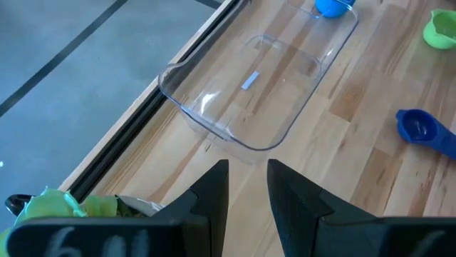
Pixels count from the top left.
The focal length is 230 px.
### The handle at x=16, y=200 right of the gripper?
No.

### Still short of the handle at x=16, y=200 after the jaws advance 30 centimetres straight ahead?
No.

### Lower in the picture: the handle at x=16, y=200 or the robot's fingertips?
The handle at x=16, y=200.

